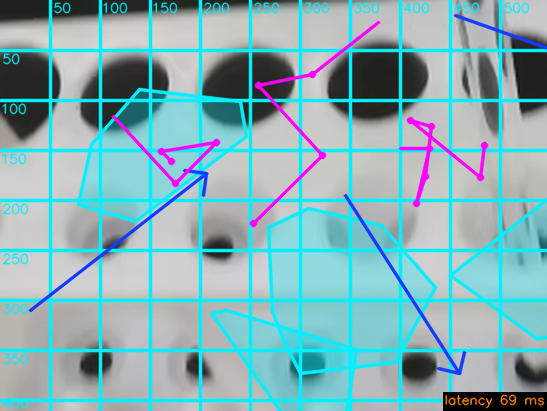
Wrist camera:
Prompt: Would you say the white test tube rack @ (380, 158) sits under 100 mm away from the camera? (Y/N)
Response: N

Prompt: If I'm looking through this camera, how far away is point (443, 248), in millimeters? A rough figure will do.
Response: 231

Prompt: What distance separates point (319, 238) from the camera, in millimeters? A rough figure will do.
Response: 238

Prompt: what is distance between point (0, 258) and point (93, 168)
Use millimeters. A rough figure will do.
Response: 27

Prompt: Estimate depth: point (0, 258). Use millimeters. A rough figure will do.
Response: 252

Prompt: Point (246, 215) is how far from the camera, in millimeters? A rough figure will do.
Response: 260

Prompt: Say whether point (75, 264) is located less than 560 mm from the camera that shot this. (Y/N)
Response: Y

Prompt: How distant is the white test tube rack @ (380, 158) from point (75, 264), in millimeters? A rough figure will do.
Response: 66

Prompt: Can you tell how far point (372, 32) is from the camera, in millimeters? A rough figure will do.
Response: 258

